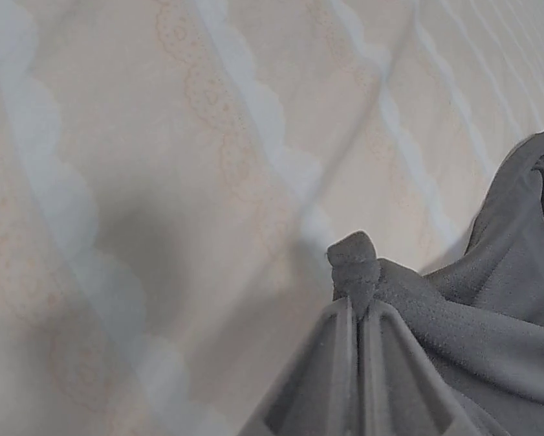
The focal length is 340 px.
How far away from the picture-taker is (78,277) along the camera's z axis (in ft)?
0.314

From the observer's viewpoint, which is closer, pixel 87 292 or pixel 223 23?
pixel 87 292

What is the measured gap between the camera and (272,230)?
126 mm

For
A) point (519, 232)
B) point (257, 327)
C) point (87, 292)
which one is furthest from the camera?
point (519, 232)

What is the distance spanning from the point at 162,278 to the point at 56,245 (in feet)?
0.106

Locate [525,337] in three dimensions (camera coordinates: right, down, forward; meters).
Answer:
(0.150, 0.084, 0.172)

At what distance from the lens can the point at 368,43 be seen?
16.3cm

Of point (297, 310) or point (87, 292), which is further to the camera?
point (297, 310)

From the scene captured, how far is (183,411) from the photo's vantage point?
104mm

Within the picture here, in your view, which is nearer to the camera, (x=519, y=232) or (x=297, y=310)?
(x=297, y=310)

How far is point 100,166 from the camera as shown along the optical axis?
0.101 metres

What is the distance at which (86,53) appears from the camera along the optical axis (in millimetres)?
100

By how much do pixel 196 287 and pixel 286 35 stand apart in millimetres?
111

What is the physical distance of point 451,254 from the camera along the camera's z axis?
17.2cm

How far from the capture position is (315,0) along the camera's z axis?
0.493 ft

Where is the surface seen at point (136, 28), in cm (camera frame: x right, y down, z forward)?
(-5.2, -6.5, 10.8)

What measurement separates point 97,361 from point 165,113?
79 mm

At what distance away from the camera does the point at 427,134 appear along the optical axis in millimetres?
178

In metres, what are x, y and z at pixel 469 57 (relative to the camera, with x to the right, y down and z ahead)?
(0.163, -0.130, 0.224)

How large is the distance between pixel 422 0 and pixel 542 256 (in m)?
0.228

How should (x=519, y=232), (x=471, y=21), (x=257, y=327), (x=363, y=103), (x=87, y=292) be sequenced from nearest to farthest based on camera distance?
1. (x=87, y=292)
2. (x=257, y=327)
3. (x=363, y=103)
4. (x=519, y=232)
5. (x=471, y=21)

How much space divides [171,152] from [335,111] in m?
0.076

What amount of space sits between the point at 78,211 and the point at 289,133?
0.081 metres
